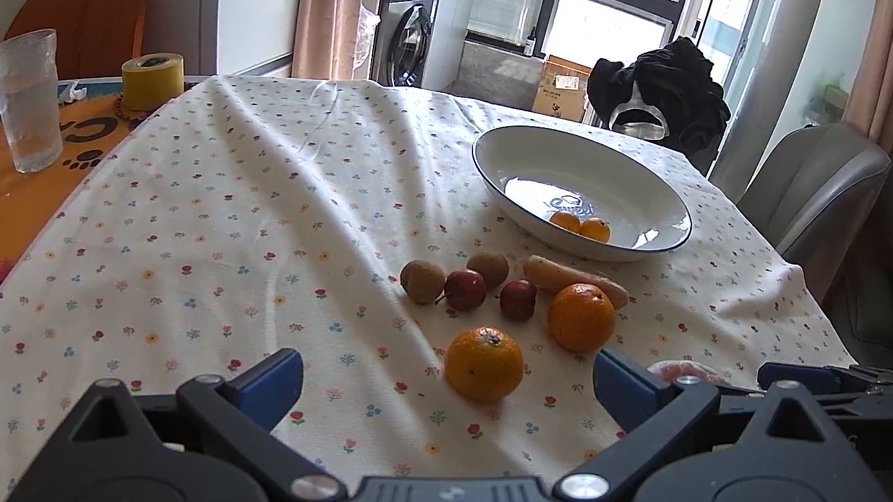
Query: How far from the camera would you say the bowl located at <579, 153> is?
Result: The bowl located at <579, 153> has a depth from the camera of 46.7 cm.
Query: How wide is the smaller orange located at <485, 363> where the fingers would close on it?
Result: The width of the smaller orange located at <485, 363> is 4.0 cm.
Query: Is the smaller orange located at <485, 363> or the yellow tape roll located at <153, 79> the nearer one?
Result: Of the smaller orange located at <485, 363> and the yellow tape roll located at <153, 79>, the camera is closer to the smaller orange.
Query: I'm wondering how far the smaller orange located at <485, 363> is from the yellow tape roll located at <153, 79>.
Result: The segment joining the yellow tape roll located at <153, 79> and the smaller orange located at <485, 363> has a length of 48.0 cm.
